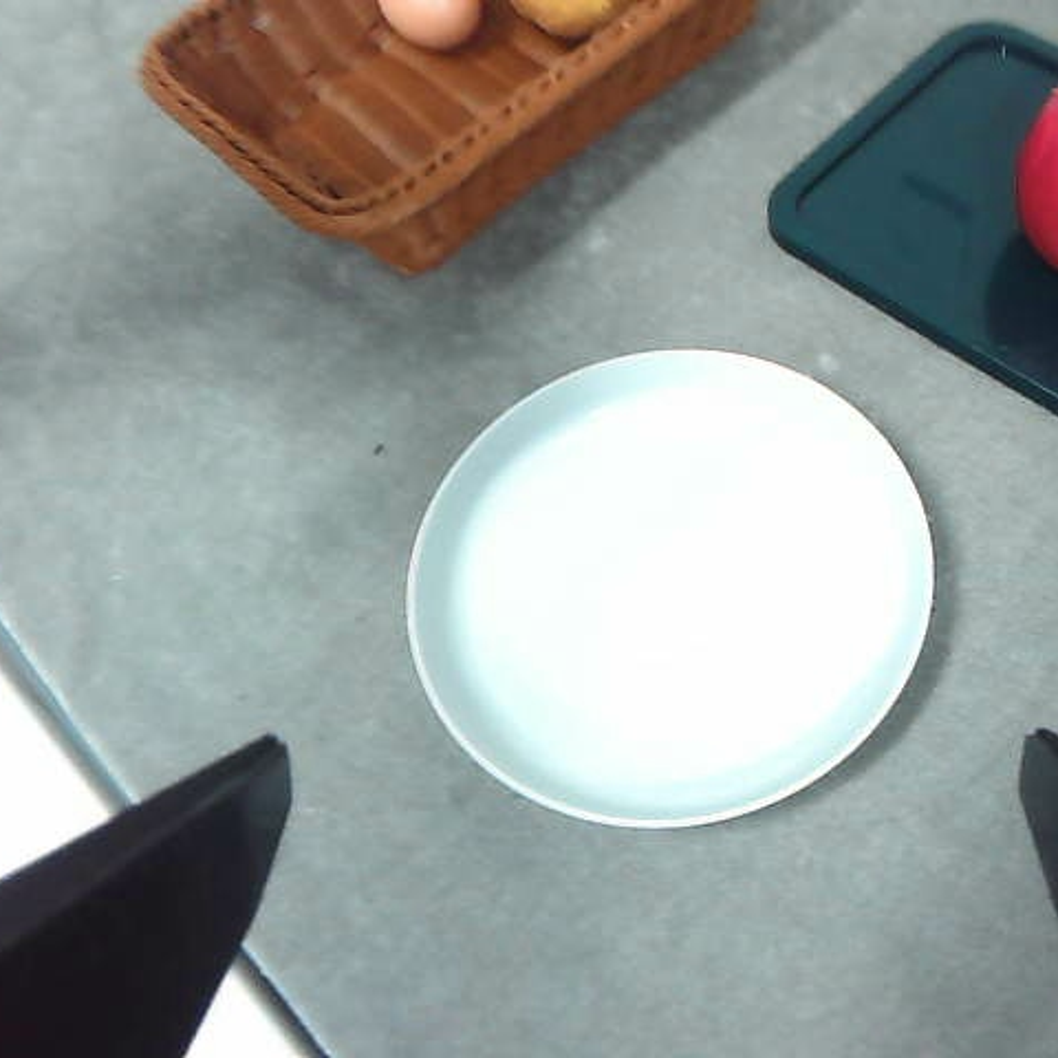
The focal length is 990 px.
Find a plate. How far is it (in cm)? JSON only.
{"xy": [668, 578], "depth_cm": 36.3}
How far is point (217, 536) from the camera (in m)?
0.41
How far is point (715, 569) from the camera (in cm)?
36.3
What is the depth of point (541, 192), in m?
0.47
